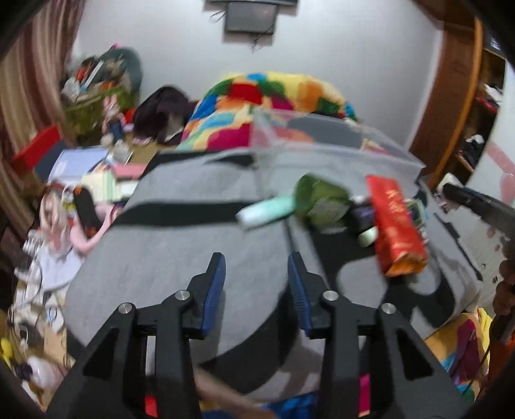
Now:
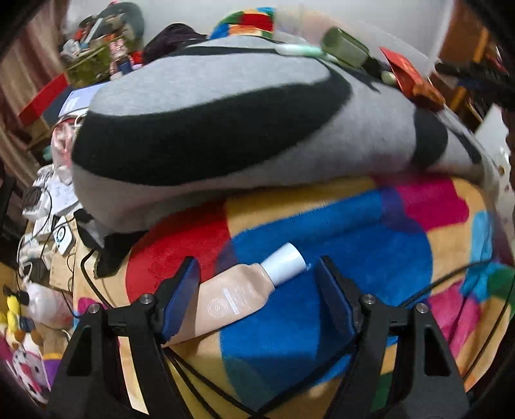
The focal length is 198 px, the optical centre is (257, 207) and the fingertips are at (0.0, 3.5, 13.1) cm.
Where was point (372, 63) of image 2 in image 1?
[353, 213]
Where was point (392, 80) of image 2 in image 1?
[371, 241]
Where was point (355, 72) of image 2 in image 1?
[328, 242]
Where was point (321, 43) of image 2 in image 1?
[294, 191]
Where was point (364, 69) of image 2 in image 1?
[343, 223]
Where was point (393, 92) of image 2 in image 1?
[364, 275]
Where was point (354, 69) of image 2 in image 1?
[330, 229]
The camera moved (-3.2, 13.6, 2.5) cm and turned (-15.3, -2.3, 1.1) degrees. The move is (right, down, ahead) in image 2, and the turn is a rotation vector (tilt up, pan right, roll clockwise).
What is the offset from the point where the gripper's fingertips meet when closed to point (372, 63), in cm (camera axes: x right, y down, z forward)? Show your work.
In image 1: (353, 213)
Lens distortion: too large to triangulate
Depth ≈ 16.2 cm
Right of the camera ≈ 14.1 cm
Down from the camera ≈ -17.7 cm
From the fingertips = (right, down, depth) − fingertips = (14.1, -17.7, 16.2) − (0.0, 3.5, 13.1) = (14.1, -21.2, 3.1) cm
Would the fingertips close on that exact spot? no
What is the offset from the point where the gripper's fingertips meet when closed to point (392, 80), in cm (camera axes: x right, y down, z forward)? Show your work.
In image 1: (371, 241)
Lens distortion: too large to triangulate
Depth ≈ 15.5 cm
Right of the camera ≈ 15.9 cm
Down from the camera ≈ -14.9 cm
From the fingertips = (right, down, depth) − fingertips = (15.9, -14.9, 15.5) − (0.0, 3.5, 13.1) = (15.9, -18.4, 2.4) cm
Would the fingertips close on that exact spot? no
